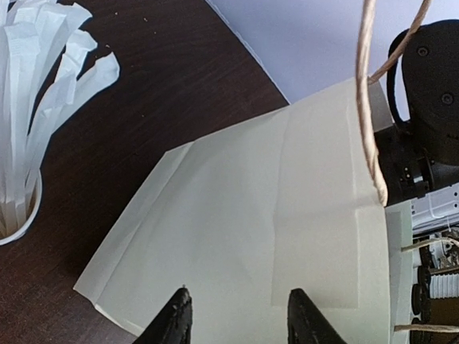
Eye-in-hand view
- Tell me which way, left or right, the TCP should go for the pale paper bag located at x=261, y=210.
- The pale paper bag located at x=261, y=210? right.
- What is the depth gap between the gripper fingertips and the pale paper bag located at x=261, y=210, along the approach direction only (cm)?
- The pale paper bag located at x=261, y=210 is 6.5cm ahead.
